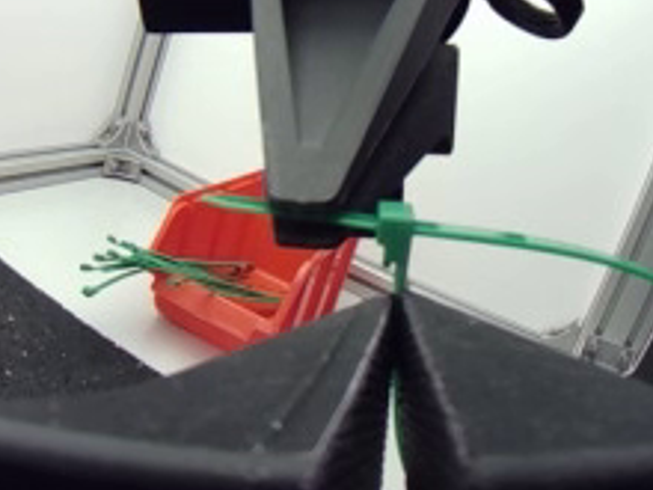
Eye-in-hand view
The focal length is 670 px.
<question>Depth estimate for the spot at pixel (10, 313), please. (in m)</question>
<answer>0.544 metres</answer>
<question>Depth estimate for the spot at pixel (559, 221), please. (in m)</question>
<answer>0.787 metres</answer>
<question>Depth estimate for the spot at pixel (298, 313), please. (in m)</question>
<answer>0.632 metres</answer>
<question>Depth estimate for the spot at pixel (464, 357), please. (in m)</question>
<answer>0.073 metres</answer>
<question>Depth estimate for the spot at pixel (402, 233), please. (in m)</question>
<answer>0.106 metres</answer>
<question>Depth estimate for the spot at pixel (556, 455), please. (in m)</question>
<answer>0.043 metres</answer>
